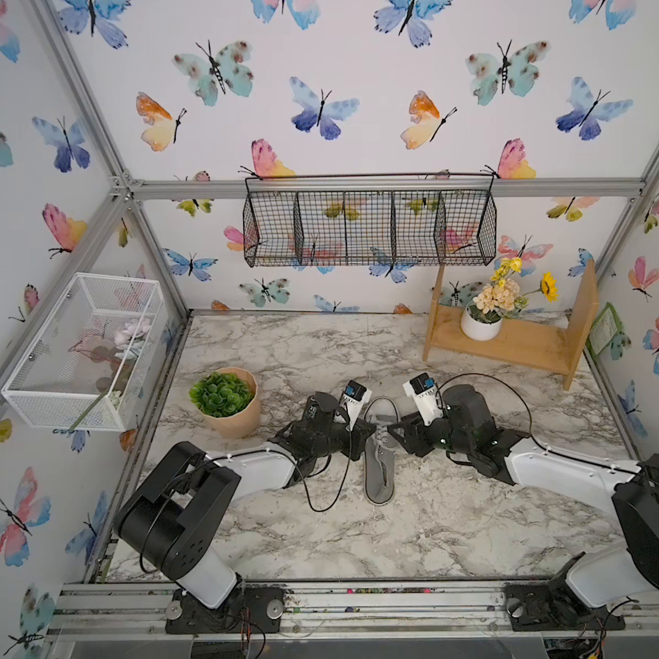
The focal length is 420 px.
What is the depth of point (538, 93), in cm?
82.9
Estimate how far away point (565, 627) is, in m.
0.721
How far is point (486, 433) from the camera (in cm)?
69.6
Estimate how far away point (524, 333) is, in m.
1.072
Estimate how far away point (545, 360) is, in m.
1.039
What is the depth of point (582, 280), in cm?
97.7
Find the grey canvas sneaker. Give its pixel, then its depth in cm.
(379, 461), 89.2 cm
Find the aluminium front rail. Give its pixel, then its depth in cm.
(76, 612), 76.3 cm
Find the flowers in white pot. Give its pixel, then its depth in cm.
(502, 298), 92.4 cm
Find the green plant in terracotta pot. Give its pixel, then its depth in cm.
(229, 397), 90.5 cm
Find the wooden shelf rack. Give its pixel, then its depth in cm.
(556, 344), 106.5 cm
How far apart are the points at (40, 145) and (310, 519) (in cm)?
86.9
